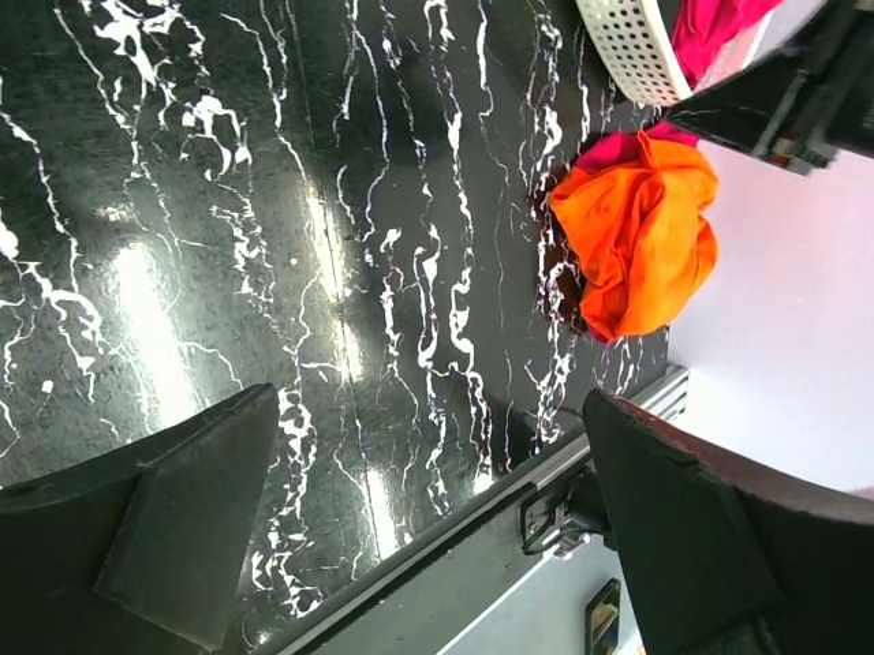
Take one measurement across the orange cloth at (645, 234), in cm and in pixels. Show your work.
Physical size ≈ 17.9 cm
Opposite edges: (625, 163), (670, 320)
Size in pixels = sqrt((670 - 625)^2 + (320 - 163)^2) = 163 px
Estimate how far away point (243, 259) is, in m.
0.335
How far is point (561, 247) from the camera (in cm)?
55.2
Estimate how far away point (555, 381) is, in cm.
60.3
